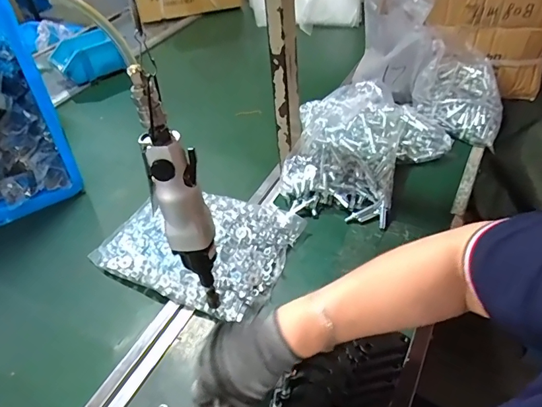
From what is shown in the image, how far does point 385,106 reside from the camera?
2.575ft

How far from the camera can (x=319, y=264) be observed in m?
0.619

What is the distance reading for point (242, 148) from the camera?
0.909 meters

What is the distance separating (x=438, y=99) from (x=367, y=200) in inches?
11.12

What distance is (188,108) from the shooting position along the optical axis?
1.051m

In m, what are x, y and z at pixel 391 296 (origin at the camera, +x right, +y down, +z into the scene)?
(0.117, 0.090, 0.411)

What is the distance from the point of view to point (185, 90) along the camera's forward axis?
1.116 m

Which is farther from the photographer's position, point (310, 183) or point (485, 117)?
point (485, 117)

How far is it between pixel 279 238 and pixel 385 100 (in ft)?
1.174

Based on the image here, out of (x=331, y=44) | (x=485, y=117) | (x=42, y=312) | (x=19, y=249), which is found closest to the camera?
(x=42, y=312)

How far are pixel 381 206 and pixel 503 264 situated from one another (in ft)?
1.080

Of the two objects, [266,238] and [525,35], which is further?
[525,35]

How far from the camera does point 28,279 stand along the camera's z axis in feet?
2.083

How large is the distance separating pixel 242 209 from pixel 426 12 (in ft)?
1.598

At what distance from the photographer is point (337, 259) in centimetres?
62.4

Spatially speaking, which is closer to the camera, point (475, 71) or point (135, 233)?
point (135, 233)

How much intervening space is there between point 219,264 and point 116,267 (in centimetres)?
16.1

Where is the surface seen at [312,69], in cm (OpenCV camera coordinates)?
(13.2, -42.8, 134.8)

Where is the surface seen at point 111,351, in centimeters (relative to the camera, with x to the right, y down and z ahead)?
(-20.6, 19.1, 54.5)

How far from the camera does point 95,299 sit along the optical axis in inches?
23.79

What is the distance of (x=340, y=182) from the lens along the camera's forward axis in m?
0.689

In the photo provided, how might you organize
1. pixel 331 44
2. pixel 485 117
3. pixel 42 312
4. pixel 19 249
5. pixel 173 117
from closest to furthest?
pixel 42 312
pixel 19 249
pixel 485 117
pixel 173 117
pixel 331 44

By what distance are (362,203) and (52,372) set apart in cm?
49.6
